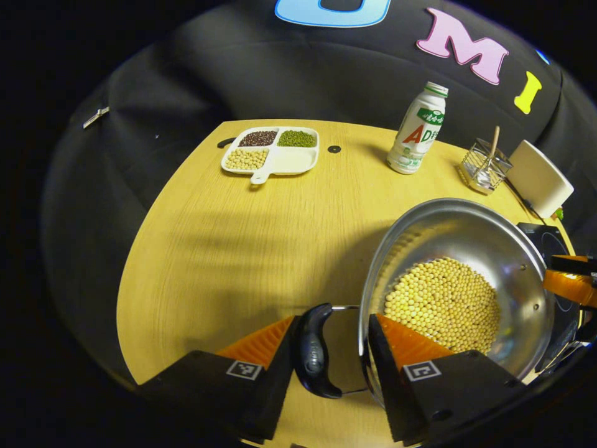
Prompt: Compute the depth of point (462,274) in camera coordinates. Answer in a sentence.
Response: The distance from the camera to point (462,274) is 0.179 metres.

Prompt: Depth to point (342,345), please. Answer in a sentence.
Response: The camera sees point (342,345) at a depth of 0.152 metres.

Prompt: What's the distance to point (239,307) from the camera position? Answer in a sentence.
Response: The depth of point (239,307) is 0.174 metres.

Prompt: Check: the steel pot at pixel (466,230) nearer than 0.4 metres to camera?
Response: yes

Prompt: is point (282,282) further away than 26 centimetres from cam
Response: no

